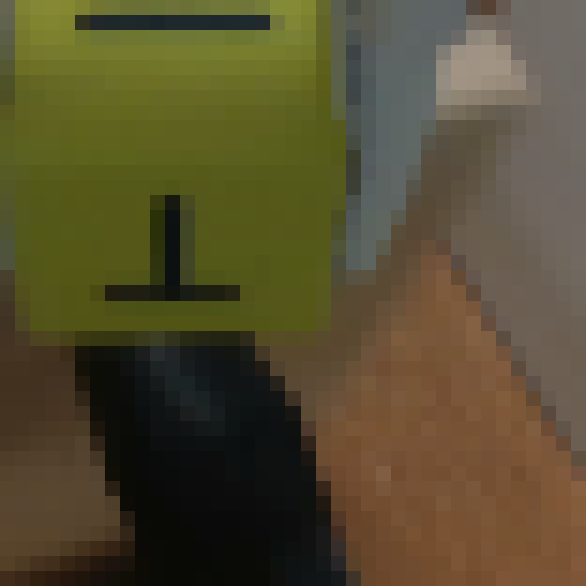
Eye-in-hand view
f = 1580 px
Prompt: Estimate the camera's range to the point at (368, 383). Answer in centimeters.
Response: 45.7 centimeters.

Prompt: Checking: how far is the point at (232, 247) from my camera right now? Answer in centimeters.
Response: 19.0 centimeters.

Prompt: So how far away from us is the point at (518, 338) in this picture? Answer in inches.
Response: 18.4 inches.

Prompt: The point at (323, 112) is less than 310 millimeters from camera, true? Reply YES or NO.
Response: YES.

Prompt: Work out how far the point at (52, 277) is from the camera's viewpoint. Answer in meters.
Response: 0.192 meters.

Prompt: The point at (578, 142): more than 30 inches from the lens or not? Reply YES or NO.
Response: NO.

